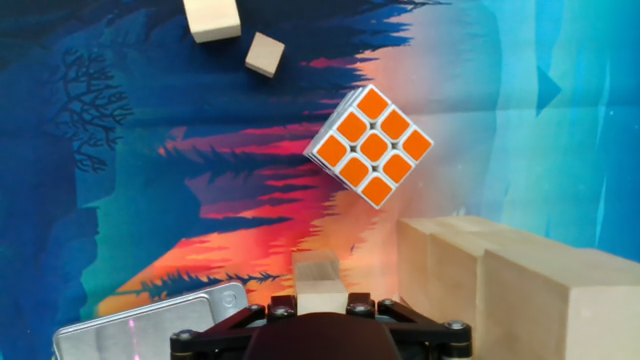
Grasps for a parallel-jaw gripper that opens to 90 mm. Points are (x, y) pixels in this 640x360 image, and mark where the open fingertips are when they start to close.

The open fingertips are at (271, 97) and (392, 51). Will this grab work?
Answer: No

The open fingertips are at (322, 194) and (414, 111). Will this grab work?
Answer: Yes

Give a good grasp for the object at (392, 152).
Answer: [[305, 174], [419, 123]]

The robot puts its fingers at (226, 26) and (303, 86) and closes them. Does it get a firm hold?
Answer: Yes

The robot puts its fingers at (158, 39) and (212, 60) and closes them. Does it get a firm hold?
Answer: No

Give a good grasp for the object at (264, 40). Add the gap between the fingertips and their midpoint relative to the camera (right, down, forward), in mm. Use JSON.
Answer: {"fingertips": [[235, 43], [292, 71]], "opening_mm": 42, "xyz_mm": [-40, -87, 307]}

